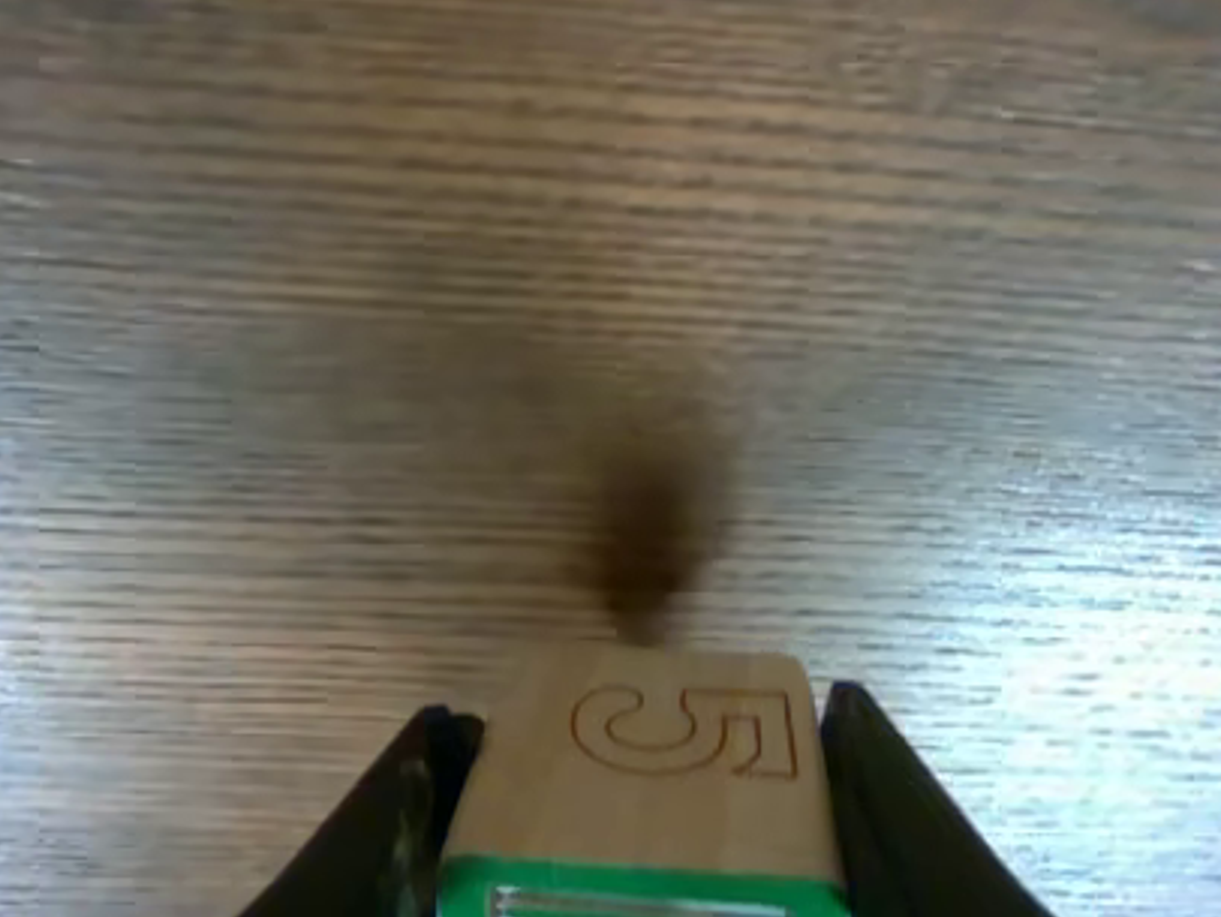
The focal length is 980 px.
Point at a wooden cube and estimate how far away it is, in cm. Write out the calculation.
Position in the image: (639, 834)
Opposite edges: (461, 799), (828, 799)
Apparent span = 828 - 461 = 367 px
True span: about 2.8 cm
Distance = focal length * true span / apparent span = 980 * 2.8 / 367 = 7.5 cm
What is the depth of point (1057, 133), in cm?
9.5
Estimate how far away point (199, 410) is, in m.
0.10
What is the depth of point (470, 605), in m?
0.11
